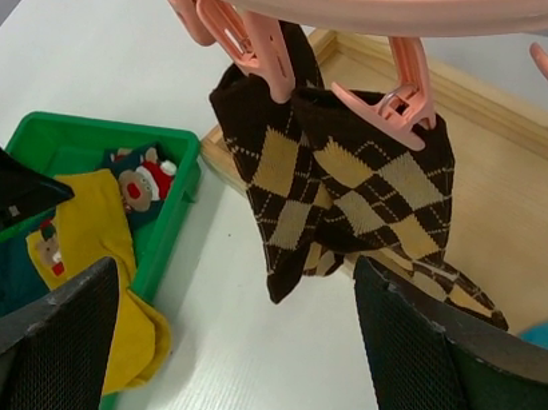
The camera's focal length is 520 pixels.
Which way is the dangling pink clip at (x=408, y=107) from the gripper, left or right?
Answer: Right
